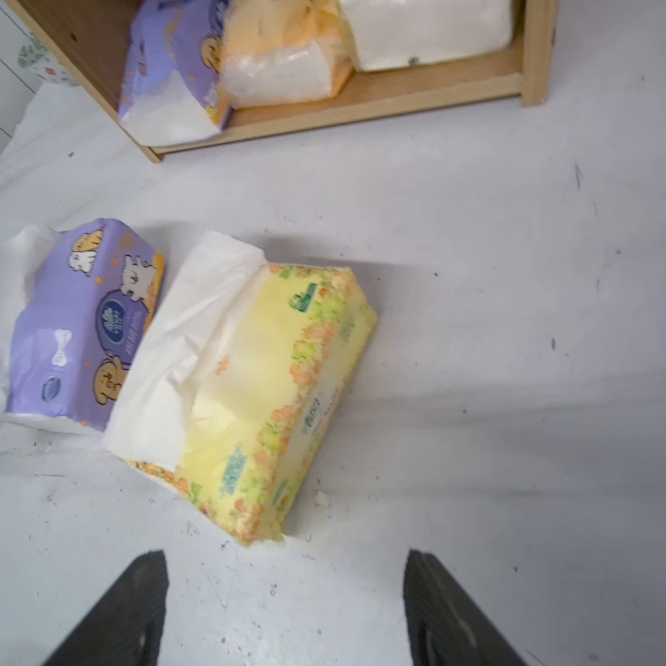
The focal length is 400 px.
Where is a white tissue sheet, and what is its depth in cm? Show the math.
Position in the image: (211, 292)
Edge pixels: (133, 460), (235, 239)
Size in the image = √((235 - 133)² + (460 - 239)²) = 243 px
Physical size ≈ 11.6 cm
Depth = focal length · physical size / size in the image = 400 · 11.6 / 243 = 19.1 cm
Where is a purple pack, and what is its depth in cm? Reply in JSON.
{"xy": [84, 317], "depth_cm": 25.1}
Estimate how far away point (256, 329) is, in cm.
18.7
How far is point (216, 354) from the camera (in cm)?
19.0
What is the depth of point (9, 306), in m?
0.272
